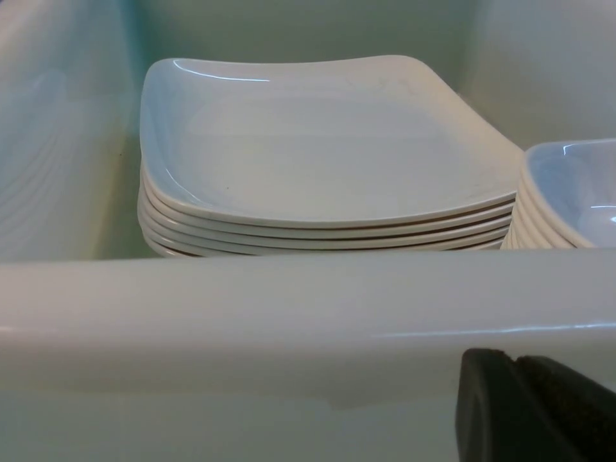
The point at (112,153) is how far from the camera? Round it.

Roughly 41cm.

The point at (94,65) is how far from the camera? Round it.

Roughly 39cm.

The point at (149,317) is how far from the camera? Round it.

Roughly 12cm.

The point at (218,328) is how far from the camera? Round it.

Roughly 12cm.

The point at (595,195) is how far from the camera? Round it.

Roughly 29cm.

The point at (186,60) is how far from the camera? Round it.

Roughly 48cm.

